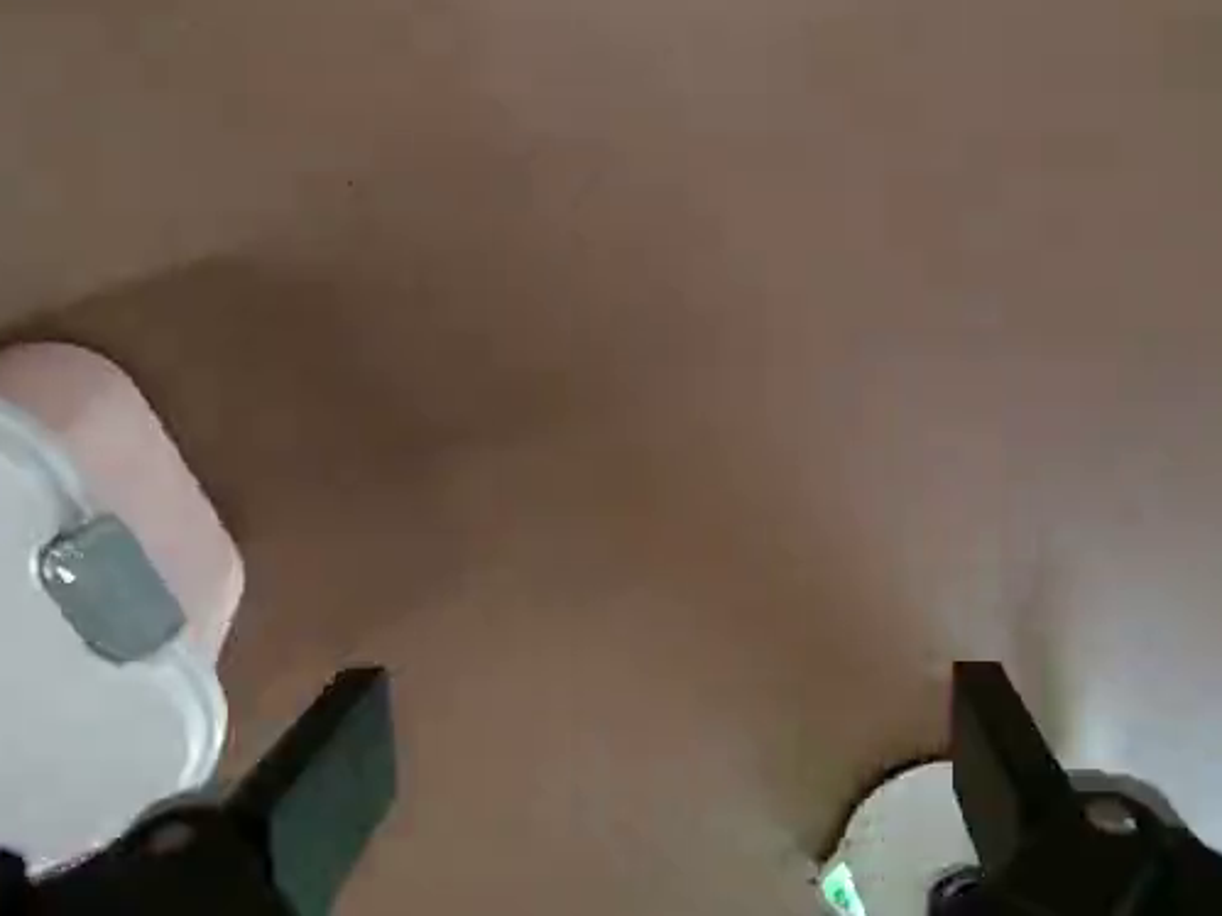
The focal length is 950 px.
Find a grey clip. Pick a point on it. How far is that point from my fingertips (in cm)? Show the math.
Where the fingertips would meet: pixel (678, 664), depth ~ 15.6 cm
Grey clip: pixel (113, 589), depth ~ 42.3 cm
Ahead = object depth - fingertip depth = 42.3 - 15.6 = 26.7 cm
Right of the fingertips ~ -26.9 cm
Down from the fingertips ~ 6.1 cm
Straight-line distance = sqrt(ahead**2 + right**2 + down**2) = sqrt(26.7**2 + (-26.9)**2 + 6.1**2) = 38.4 cm
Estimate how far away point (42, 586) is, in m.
0.42
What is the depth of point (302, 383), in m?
0.51
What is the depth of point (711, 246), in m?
0.52
